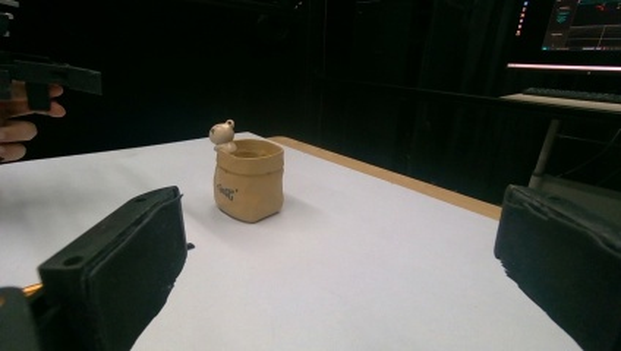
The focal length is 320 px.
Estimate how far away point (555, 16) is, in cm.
128.1
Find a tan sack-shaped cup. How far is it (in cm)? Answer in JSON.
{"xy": [249, 179], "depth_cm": 33.7}
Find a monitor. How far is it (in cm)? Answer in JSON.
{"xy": [585, 25], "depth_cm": 122.9}
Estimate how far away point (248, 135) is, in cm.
72.9
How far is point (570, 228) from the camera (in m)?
0.06
